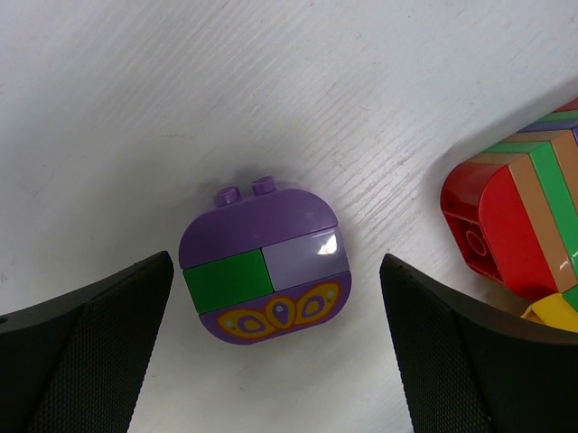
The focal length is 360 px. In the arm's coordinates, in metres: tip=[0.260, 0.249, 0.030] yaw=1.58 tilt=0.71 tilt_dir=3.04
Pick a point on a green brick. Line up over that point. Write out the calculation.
Green brick: pixel (233, 280)
Spot straight below the gripper: (274, 261)
Error right in the picture ~ -0.016 m
Error up in the picture ~ -0.005 m
Picture right, in the arm's axes = (cos(yaw), sin(yaw)) = (cos(1.58), sin(1.58)) = (-0.009, 1.000)
Picture up, in the arm's axes = (-sin(yaw), cos(yaw)) = (-1.000, -0.009)
Move = error right * picture right + error up * picture up = -0.016 * (-0.009, 1.000) + (-0.005) * (-1.000, -0.009) = (0.005, -0.016) m
Target = tip + move = (0.260, 0.249) + (0.005, -0.016) = (0.265, 0.233) m
Distance to move = sqrt(0.005**2 + (-0.016)**2) = 0.017 m
Lined up already (within 0.02 m)? 0.017 < 0.02, so yes
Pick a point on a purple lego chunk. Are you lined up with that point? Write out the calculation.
Purple lego chunk: pixel (313, 256)
Spot straight below the gripper: (274, 261)
Error right in the picture ~ 0.016 m
Error up in the picture ~ 0.005 m
Picture right, in the arm's axes = (cos(yaw), sin(yaw)) = (cos(1.58), sin(1.58)) = (-0.009, 1.000)
Picture up, in the arm's axes = (-sin(yaw), cos(yaw)) = (-1.000, -0.009)
Move = error right * picture right + error up * picture up = 0.016 * (-0.009, 1.000) + 0.005 * (-1.000, -0.009) = (-0.005, 0.016) m
Target = tip + move = (0.260, 0.249) + (-0.005, 0.016) = (0.255, 0.265) m
Distance to move = sqrt((-0.005)**2 + 0.016**2) = 0.017 m
Lined up (within 0.02 m)? 0.017 < 0.02, so yes
